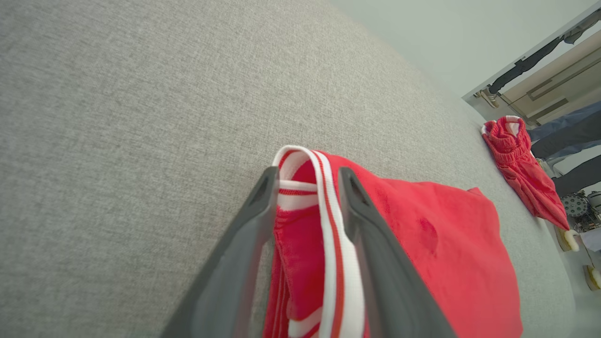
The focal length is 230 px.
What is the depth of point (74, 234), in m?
0.088
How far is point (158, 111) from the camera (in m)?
0.117
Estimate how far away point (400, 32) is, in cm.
64.0
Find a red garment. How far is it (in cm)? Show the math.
Pixel: (505, 136)
Opposite edges: (498, 120), (547, 220)
Size in pixels = sqrt((547 - 498)**2 + (220 - 120)**2) = 111 px
Real size ~ 17.4 cm
Depth = focal length * real size / size in pixels = 230 * 17.4 / 111 = 36.1 cm
